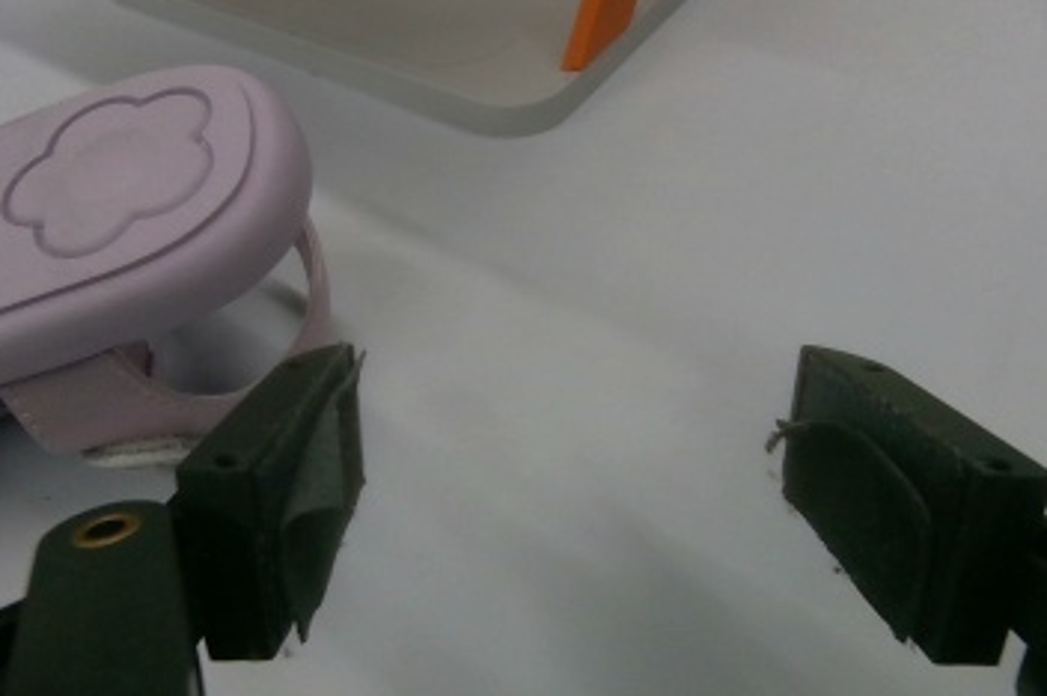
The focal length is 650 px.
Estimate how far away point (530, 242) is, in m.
0.189
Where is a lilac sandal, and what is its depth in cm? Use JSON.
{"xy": [105, 215], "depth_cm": 10.6}
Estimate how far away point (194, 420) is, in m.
0.130
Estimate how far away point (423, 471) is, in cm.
14.7
